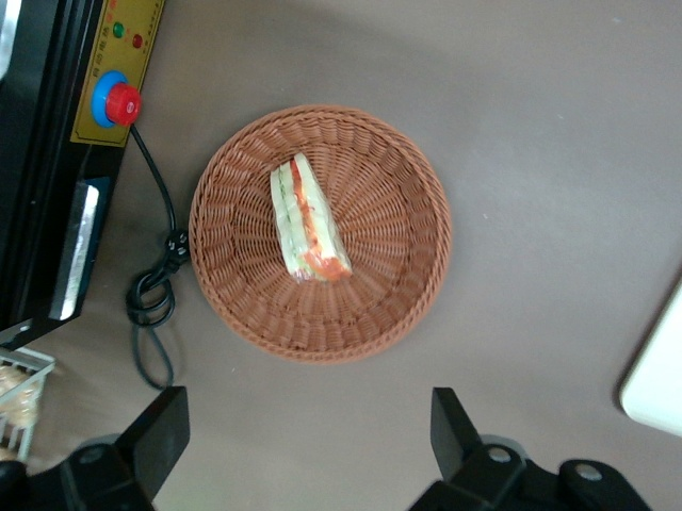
Question: distance camera point (177, 384)
Answer in cm. Return JSON.
Answer: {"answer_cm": 56.4}

Question: distance camera point (644, 426)
Answer in cm. Return JSON.
Answer: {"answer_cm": 56.0}

Question: distance camera point (34, 282)
Answer in cm. Return JSON.
Answer: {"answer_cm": 41.2}

Question: distance camera point (226, 411)
Answer in cm. Return JSON.
Answer: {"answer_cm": 57.1}

Question: distance camera point (663, 228)
Answer in cm. Return JSON.
Answer: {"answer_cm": 50.3}

Question: distance camera point (426, 441)
Answer in cm. Return JSON.
Answer: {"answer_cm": 57.3}

Question: Let me know the depth of point (535, 84). Answer in cm. Return JSON.
Answer: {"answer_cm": 47.3}

Question: Point (34, 282) is how far from point (535, 84)? Answer in cm. Return JSON.
Answer: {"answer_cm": 58.0}

